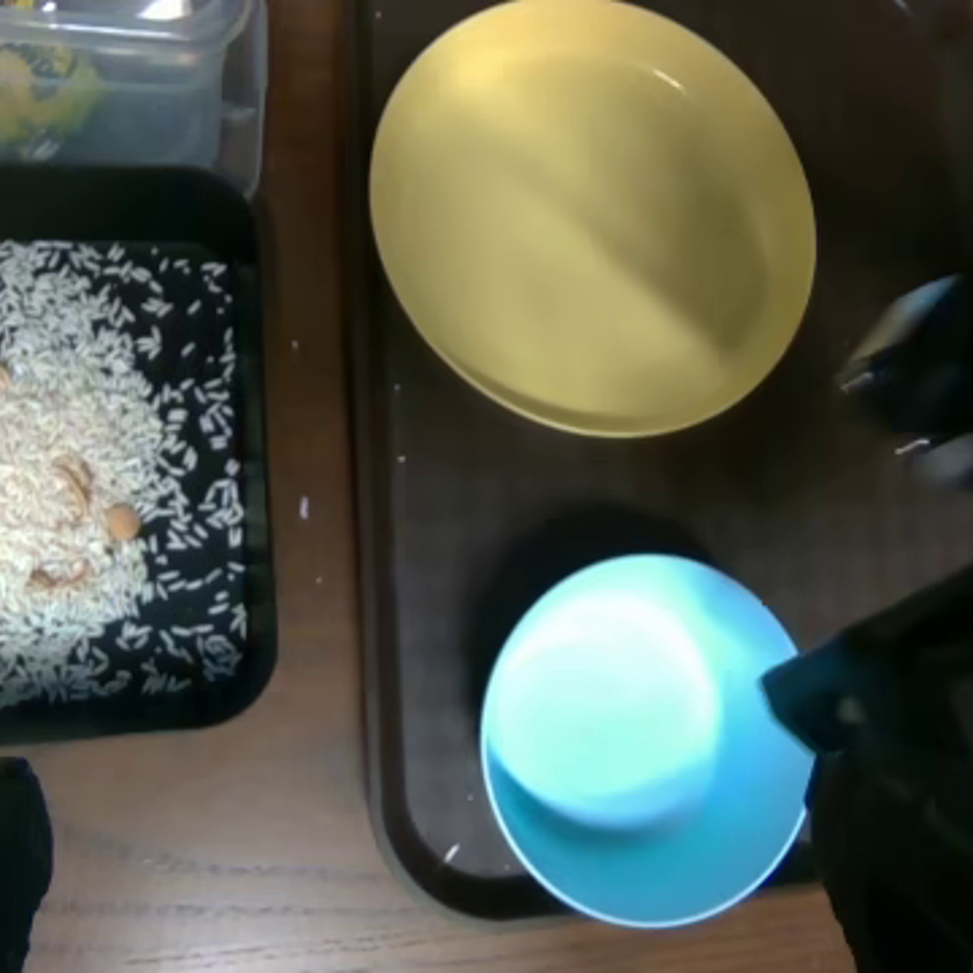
**Question:** Need the left-right offset of the bowl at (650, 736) wrt the fingertips.
**Answer:** right 8.5 cm

**Question:** What distance is the bowl from the camera at?
**Answer:** approximately 32.7 cm

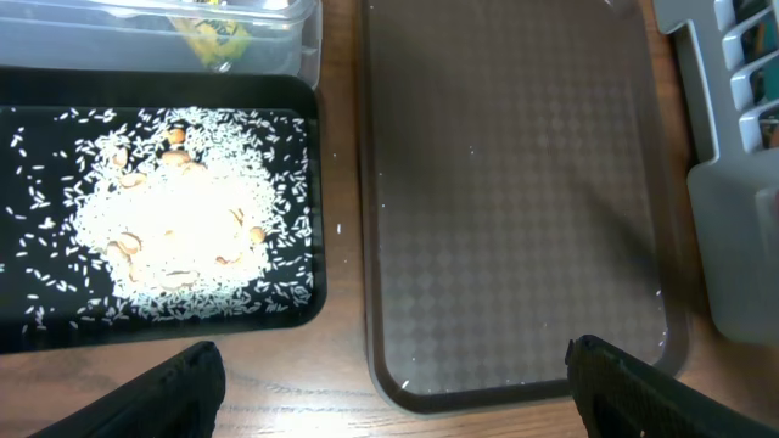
**Question:** Need the left-right offset of the rice-strewn black tray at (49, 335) wrt the fingertips.
**Answer:** left 23.9 cm

**Question:** What distance is the rice-strewn black tray from the camera at?
**Answer:** approximately 27.3 cm

